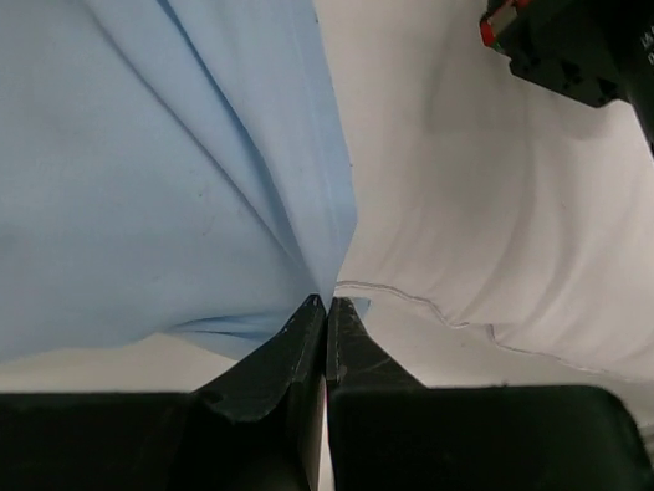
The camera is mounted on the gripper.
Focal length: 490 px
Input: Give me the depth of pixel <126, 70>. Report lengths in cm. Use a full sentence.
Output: The camera is separated from pixel <126, 70> by 16.9 centimeters.
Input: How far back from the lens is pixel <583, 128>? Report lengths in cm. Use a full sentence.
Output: In camera coordinates, pixel <583, 128> has a depth of 21.9 centimeters.
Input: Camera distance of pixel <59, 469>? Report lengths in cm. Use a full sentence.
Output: Pixel <59, 469> lies at roughly 3.1 centimeters from the camera.
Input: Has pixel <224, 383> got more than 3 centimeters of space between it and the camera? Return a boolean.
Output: True
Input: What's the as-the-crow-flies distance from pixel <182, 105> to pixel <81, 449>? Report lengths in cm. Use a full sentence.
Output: The 3D distance between pixel <182, 105> and pixel <81, 449> comes to 15.6 centimeters.
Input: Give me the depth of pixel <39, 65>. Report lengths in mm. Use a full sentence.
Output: The depth of pixel <39, 65> is 164 millimeters.
